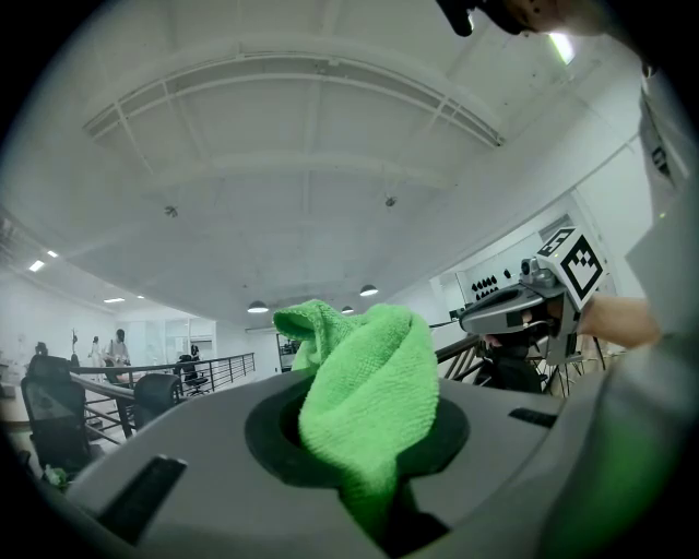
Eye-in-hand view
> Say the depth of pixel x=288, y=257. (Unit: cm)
Approx. 411.2 cm.
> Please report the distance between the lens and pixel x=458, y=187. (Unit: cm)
Approx. 268.6 cm.
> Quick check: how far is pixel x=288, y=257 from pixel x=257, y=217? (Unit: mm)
Approx. 1473 mm.
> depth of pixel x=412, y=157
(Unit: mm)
Approx. 2242 mm.
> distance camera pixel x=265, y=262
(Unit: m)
Approx. 4.078 m.
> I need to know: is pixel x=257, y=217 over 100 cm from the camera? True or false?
True.
